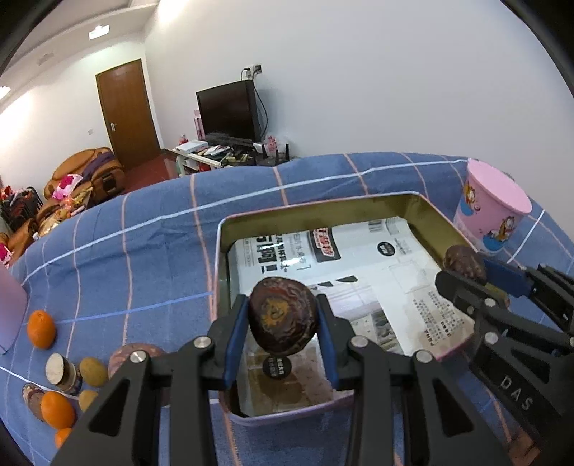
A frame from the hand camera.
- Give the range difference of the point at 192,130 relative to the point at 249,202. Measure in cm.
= 202.0
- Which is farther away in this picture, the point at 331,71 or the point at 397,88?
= point at 331,71
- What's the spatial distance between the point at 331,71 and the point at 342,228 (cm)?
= 108.8
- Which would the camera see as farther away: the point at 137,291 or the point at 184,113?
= point at 184,113
